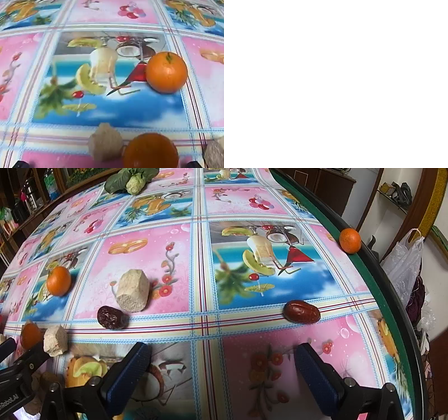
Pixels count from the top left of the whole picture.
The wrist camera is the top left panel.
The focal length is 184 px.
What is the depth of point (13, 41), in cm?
19.6
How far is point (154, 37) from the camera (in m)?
0.204
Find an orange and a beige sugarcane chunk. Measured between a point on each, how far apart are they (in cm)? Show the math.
Orange: pixel (150, 158), depth ≈ 9.6 cm
Beige sugarcane chunk: pixel (105, 146), depth ≈ 11.3 cm
Gap in the image plane ≈ 2.5 cm
Depth gap = 11.3 - 9.6 = 1.7 cm
Total distance = √(gap in the image plane² + depth gap²) = √(2.5² + 1.7²) = 3.0 cm
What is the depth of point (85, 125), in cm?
13.4
